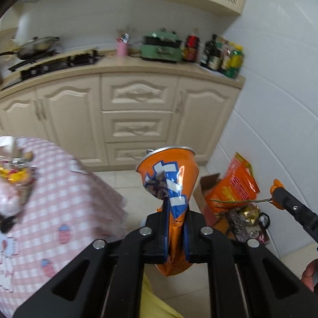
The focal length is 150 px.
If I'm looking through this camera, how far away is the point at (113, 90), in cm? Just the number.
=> 70.0
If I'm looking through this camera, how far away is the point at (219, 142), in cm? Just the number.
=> 107.6
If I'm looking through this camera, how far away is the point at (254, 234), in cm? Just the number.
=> 60.4
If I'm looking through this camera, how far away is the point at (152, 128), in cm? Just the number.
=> 92.1
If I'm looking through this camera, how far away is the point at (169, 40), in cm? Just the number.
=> 62.7
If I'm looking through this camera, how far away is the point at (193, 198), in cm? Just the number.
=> 107.0
